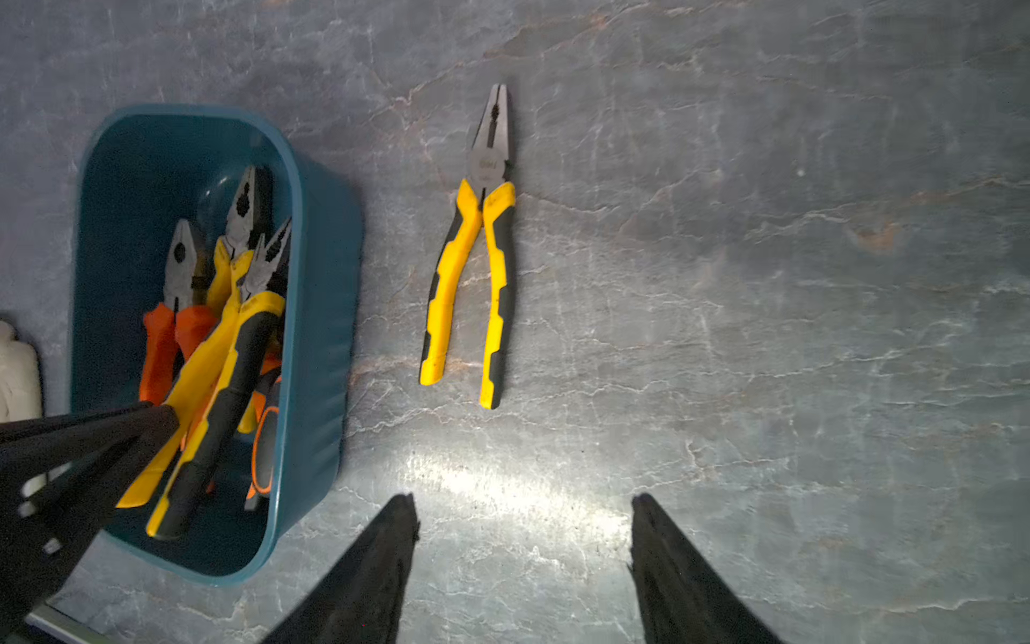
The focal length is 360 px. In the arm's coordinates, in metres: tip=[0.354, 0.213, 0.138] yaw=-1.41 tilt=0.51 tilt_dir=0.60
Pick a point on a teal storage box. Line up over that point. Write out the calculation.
Teal storage box: at (166, 159)
Where the gripper would land: (567, 402)
Error right in the image ≈ -0.261 m
Error up in the image ≈ 0.141 m
Image right, in the arm's axes = (cos(yaw), sin(yaw)) = (cos(-1.41), sin(-1.41)) = (0.160, -0.987)
Image up, in the arm's axes = (-sin(yaw), cos(yaw)) = (0.987, 0.160)
Move = error right × image right + error up × image up = -0.261 × (0.160, -0.987) + 0.141 × (0.987, 0.160) = (0.097, 0.280) m
Goal = tip + move = (0.354, 0.213) + (0.097, 0.280) = (0.451, 0.493) m
Distance to move = √(0.097² + 0.280²) = 0.296 m
Already lined up (within 0.02 m)? 0.296 ≥ 0.02, so no
